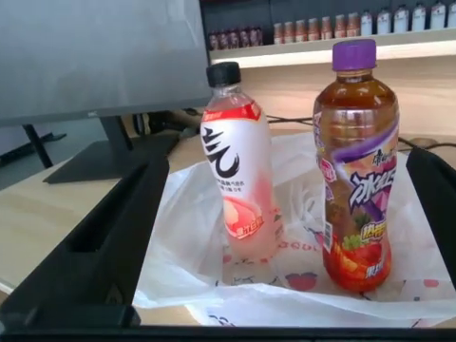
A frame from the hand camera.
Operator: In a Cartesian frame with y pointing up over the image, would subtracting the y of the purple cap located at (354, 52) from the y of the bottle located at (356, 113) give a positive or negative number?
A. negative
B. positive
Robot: A.
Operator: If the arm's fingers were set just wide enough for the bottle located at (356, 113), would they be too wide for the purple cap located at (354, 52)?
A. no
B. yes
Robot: B.
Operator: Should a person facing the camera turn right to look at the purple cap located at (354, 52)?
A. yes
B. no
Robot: B.
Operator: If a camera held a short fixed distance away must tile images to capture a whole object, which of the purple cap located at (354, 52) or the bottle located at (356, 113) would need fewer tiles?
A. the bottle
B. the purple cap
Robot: B.
